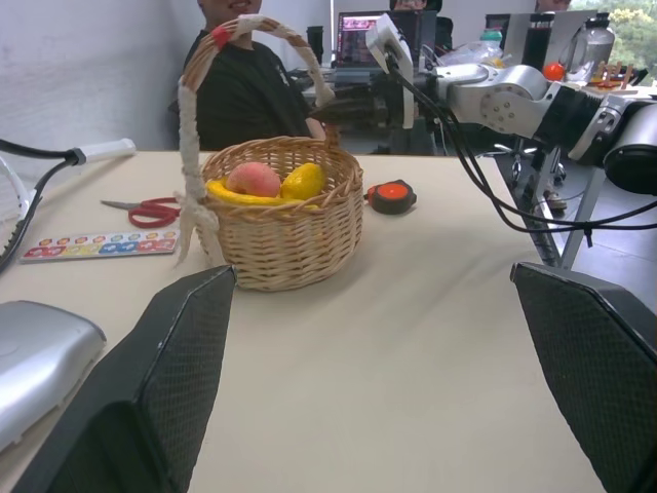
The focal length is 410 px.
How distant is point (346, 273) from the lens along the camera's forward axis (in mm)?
468

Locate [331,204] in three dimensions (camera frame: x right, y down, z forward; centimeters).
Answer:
(0.5, -4.3, 40.9)

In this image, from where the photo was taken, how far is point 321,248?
0.429 m

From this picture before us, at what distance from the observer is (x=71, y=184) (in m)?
0.745

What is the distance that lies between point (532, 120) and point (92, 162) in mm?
808

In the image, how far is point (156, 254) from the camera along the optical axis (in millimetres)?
540

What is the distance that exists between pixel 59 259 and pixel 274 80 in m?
0.754

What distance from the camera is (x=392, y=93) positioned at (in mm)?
412

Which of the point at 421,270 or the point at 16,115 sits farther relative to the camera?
the point at 16,115

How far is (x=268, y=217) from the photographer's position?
1.265ft

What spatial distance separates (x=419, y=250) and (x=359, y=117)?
0.582 feet

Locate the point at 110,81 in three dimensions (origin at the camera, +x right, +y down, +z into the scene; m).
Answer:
(-0.504, -0.389, 0.946)

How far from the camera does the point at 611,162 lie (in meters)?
0.376

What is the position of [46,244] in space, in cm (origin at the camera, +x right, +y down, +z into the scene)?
(-39.1, -0.4, 56.7)

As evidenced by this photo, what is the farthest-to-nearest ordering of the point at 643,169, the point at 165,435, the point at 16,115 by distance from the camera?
the point at 16,115 > the point at 643,169 > the point at 165,435

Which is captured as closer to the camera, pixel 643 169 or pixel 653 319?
pixel 653 319

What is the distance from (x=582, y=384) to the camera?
7.5 centimetres

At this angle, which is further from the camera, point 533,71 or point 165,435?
point 533,71

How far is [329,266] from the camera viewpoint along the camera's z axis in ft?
1.477

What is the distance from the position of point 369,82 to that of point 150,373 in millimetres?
421

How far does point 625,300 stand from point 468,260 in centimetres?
42.8

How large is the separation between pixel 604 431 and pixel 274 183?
407mm

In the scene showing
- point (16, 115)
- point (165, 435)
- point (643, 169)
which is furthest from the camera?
point (16, 115)
